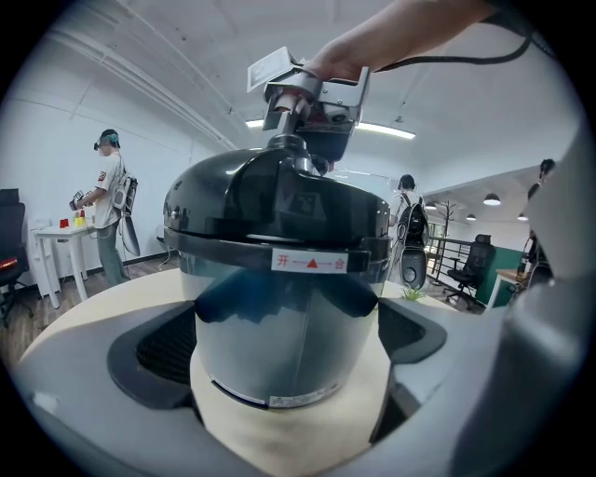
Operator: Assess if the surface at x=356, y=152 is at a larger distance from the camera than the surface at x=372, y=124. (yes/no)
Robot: Yes.
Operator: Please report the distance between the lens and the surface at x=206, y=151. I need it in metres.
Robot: 2.94 meters.
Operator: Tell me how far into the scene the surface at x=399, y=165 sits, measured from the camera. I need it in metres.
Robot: 3.17 meters.
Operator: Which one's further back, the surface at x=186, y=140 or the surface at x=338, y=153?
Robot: The surface at x=186, y=140.
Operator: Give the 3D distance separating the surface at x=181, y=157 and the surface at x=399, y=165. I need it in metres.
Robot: 5.50 meters.
